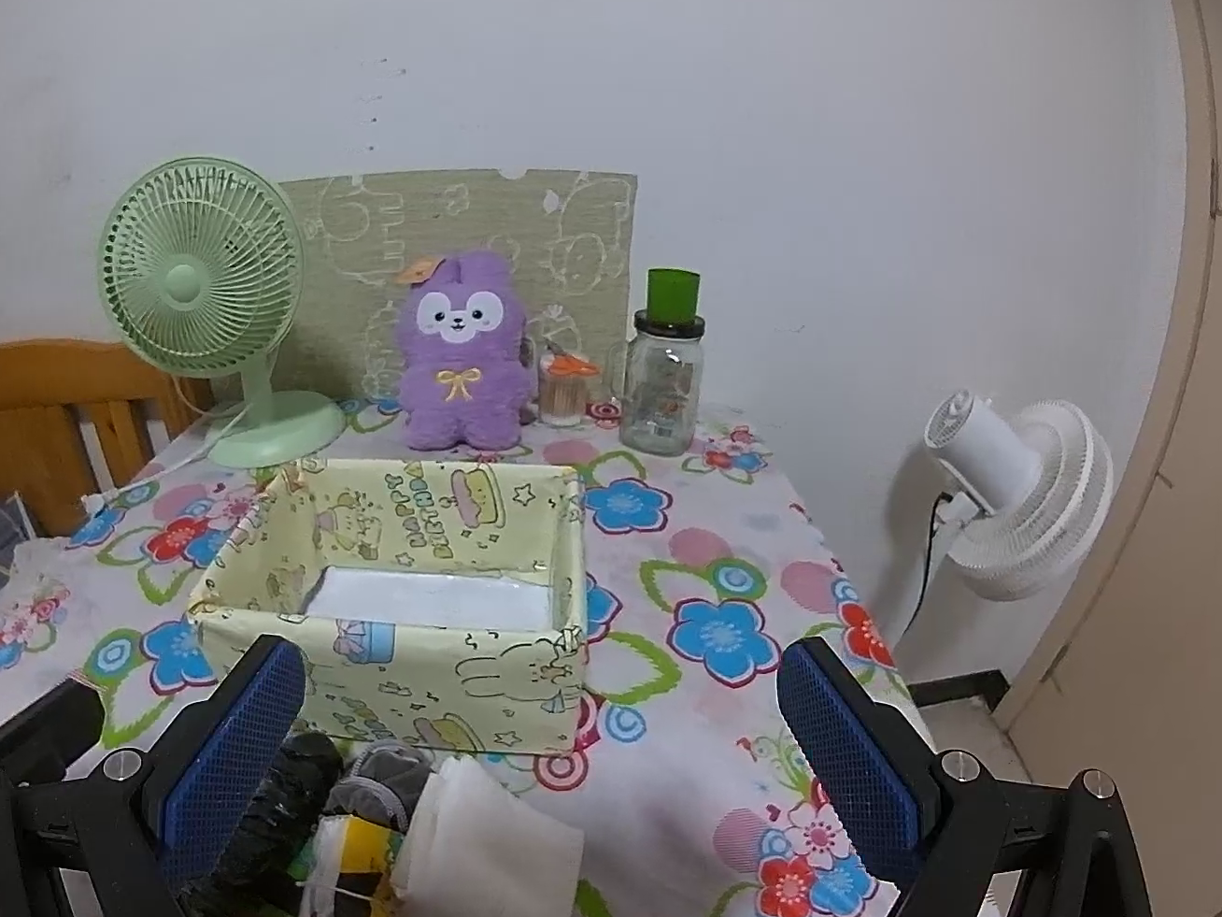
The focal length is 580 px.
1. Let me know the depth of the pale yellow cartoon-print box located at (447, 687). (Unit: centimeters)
25.0 centimeters or so.
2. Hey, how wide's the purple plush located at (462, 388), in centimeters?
12.4 centimeters wide.
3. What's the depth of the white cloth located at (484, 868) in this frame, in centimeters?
Its depth is about 18.2 centimeters.
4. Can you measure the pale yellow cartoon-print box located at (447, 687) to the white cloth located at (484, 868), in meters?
Close to 0.088 meters.
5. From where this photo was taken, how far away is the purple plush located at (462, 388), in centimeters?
Its depth is about 57.0 centimeters.
